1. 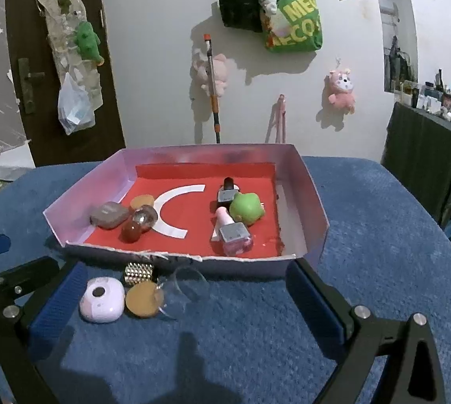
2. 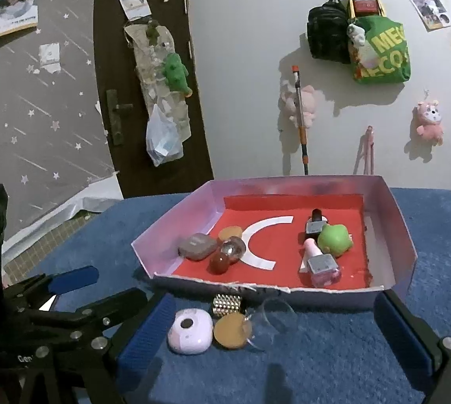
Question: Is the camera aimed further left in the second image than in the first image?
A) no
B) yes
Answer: B

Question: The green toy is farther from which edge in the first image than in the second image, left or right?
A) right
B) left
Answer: A

